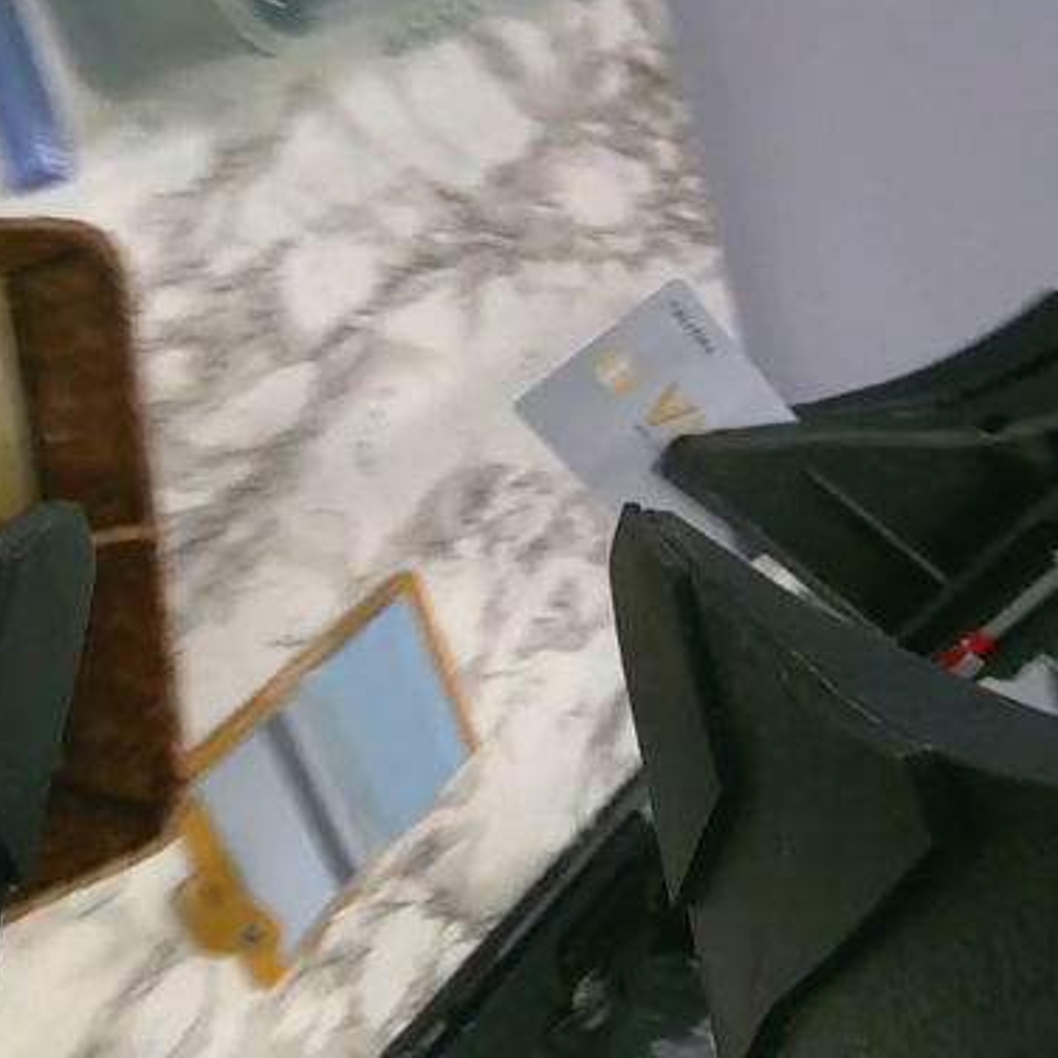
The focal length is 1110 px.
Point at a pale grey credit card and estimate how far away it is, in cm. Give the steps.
Pixel: (661, 379)
Opposite edges: (597, 491), (749, 365)
Apparent size = sqrt((749 - 597)^2 + (491 - 365)^2) = 197 px
Physical size: about 5.3 cm
Distance = focal length * physical size / apparent size = 1110 * 5.3 / 197 = 29.9 cm
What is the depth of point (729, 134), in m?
0.797
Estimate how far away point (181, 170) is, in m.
0.457
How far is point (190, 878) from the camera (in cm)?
42.4
